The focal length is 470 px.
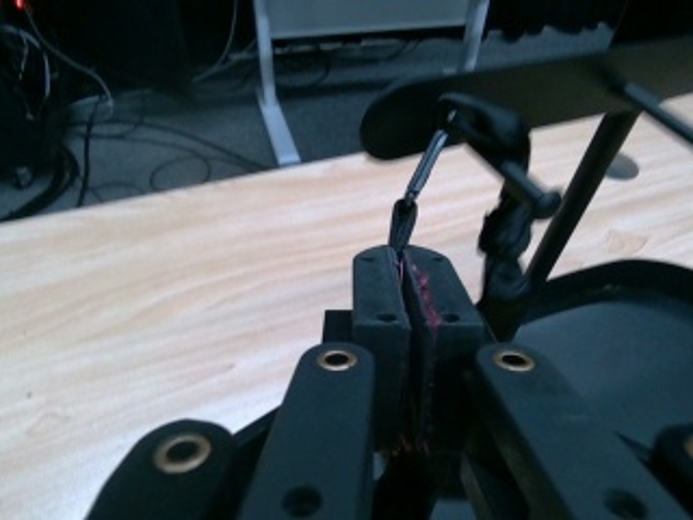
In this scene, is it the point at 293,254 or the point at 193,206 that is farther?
the point at 193,206

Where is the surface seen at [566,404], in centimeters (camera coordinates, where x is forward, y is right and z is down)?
(6.1, 2.9, 1.9)

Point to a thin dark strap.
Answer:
[421, 180]

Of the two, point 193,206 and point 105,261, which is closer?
point 105,261

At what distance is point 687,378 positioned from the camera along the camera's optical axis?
0.285 m

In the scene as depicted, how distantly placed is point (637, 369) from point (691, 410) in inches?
1.35

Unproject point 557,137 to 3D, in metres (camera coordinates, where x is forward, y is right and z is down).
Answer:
(0.457, 0.207, -0.120)

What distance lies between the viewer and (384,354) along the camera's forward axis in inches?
3.16

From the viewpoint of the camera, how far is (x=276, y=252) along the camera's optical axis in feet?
1.131

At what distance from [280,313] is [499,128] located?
0.747 feet

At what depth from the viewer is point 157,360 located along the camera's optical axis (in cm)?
28.4

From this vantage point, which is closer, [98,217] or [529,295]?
[529,295]

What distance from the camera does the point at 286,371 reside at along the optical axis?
0.282m

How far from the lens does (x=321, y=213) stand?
37.4 centimetres

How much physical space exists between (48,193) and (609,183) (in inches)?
53.16

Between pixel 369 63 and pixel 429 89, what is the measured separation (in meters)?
1.872

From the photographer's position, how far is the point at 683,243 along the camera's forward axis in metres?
0.366

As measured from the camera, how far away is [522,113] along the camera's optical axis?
0.139 metres
